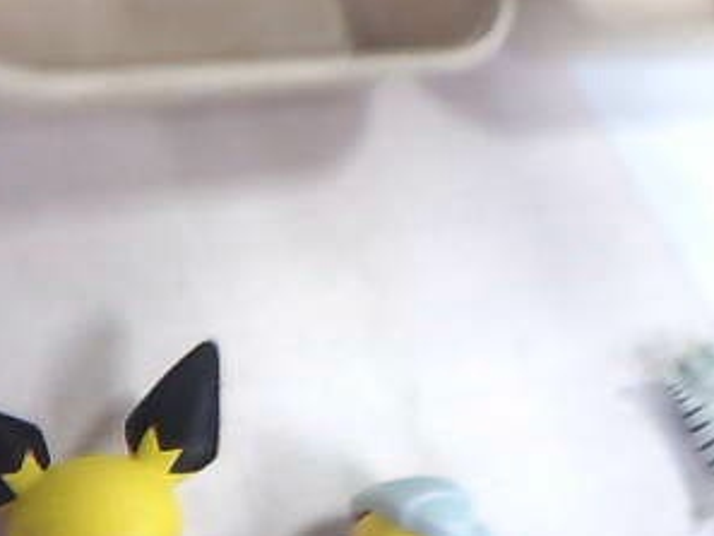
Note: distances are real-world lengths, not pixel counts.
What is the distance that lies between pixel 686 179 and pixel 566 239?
0.074 meters

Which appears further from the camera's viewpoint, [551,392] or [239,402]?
[551,392]

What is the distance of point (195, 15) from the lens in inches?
12.47

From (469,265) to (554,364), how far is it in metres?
0.040

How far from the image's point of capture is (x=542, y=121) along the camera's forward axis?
37.3 cm

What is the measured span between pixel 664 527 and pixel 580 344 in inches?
2.40

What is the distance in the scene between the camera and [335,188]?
319 mm

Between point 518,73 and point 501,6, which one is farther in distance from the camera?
point 518,73

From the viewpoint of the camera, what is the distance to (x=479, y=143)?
1.162ft

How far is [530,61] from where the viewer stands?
38.2 centimetres

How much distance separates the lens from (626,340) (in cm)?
35.2

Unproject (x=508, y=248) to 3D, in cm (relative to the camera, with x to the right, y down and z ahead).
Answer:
(4.8, -0.6, 34.2)

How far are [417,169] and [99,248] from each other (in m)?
0.104

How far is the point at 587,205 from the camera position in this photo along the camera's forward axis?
0.369m

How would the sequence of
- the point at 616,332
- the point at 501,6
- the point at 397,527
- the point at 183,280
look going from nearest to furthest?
the point at 397,527
the point at 183,280
the point at 501,6
the point at 616,332

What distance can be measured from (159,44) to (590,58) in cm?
16.7

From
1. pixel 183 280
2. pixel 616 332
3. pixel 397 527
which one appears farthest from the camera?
pixel 616 332

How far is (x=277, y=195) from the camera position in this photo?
1.011 feet

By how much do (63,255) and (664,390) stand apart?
0.194 metres

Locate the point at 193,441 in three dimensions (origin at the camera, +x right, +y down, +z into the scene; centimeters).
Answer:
(-3.5, 3.8, 24.5)

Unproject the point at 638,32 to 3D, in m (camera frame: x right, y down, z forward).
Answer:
(0.091, -0.076, 0.343)

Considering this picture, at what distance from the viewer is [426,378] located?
1.010ft

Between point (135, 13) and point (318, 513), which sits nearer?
point (318, 513)
